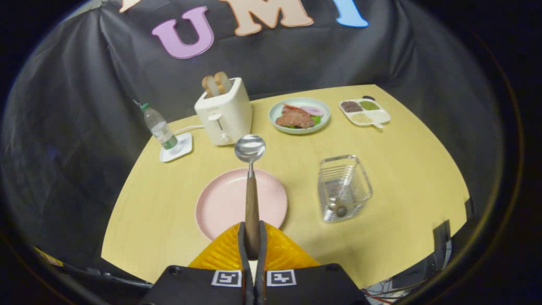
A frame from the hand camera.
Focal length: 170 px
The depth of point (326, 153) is 431 mm.
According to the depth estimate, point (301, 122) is 484 mm from the camera.
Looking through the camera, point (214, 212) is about 348 mm away.
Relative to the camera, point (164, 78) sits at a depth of 661 mm.
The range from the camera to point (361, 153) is 405 mm.
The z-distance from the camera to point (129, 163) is 792 mm.
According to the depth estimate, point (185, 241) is 299 mm from the camera.
